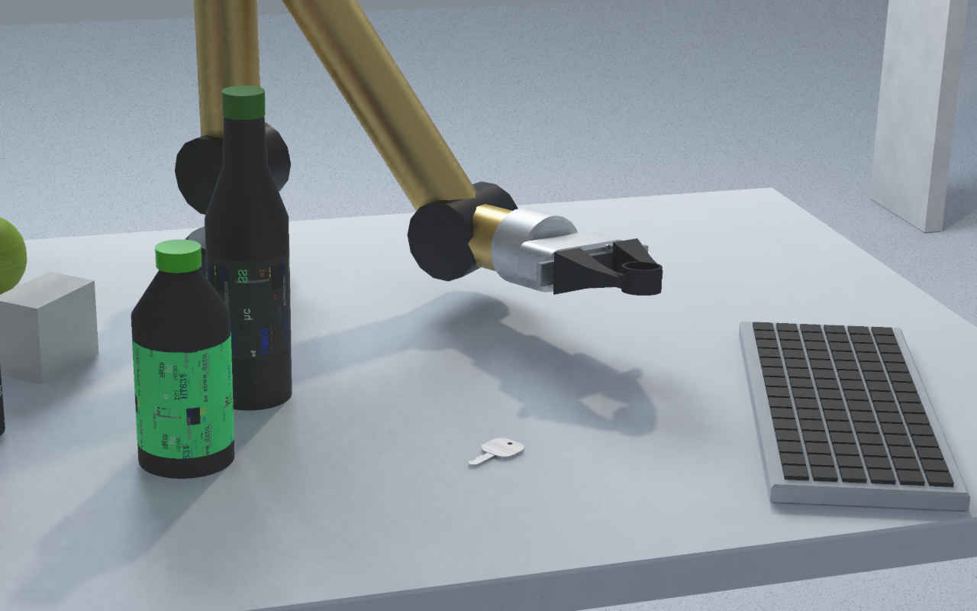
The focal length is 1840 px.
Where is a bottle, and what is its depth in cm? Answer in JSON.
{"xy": [251, 255], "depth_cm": 130.0}
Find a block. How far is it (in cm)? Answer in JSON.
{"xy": [47, 327], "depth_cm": 137.2}
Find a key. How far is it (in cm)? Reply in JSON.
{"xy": [498, 450], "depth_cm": 128.0}
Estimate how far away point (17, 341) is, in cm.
137.5
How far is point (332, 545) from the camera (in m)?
1.152
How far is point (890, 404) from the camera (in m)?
1.335
